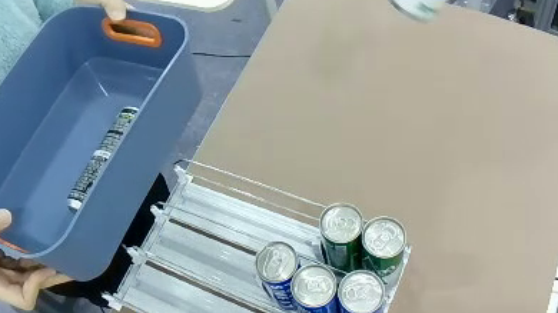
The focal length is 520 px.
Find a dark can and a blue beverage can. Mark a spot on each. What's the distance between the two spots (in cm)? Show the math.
Dark can: pixel (276, 259), depth ~ 59.4 cm
Blue beverage can: pixel (315, 280), depth ~ 57.2 cm
Offset across the image ~ 4.8 cm
Depth offset = 59.4 - 57.2 = 2.2 cm
Total distance = sqrt(offset across the image**2 + depth offset**2) = sqrt(4.8**2 + 2.2**2) = 5.3 cm
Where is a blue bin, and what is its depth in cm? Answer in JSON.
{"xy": [89, 66], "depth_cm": 64.4}
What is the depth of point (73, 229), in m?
0.458
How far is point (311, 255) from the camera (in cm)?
72.9
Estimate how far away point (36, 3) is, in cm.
65.3
